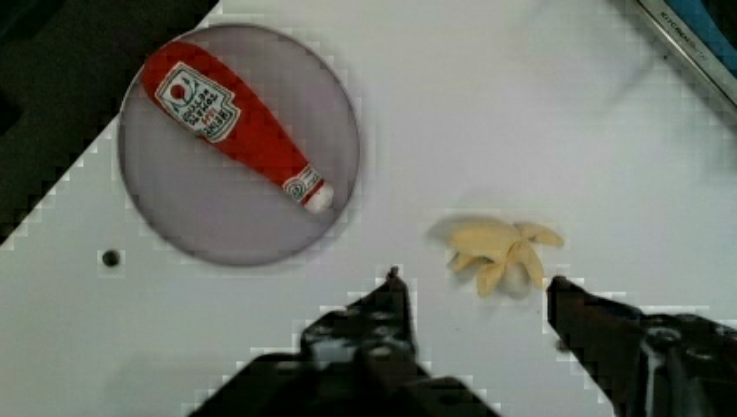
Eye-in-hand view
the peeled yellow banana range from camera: 55.3 centimeters.
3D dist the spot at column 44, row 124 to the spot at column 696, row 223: 129.2 centimeters.
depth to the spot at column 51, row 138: 122.7 centimeters.
